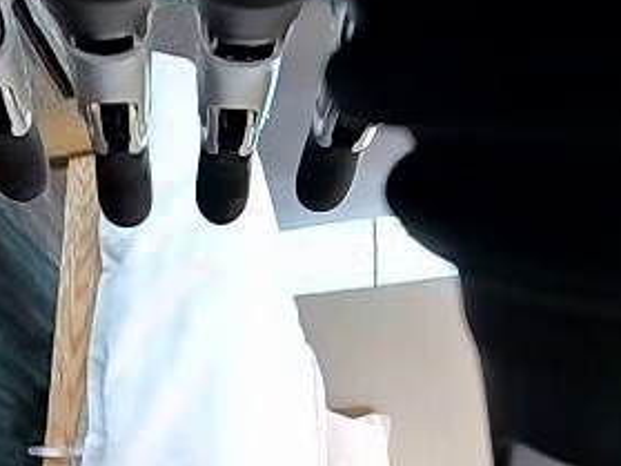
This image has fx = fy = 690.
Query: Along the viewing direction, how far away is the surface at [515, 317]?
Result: 81 mm
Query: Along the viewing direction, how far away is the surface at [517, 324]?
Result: 81 mm
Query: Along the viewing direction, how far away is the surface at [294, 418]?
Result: 1089 mm
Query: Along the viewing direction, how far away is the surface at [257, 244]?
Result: 1147 mm
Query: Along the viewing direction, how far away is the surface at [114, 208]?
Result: 189 mm
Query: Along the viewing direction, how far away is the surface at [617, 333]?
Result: 75 mm
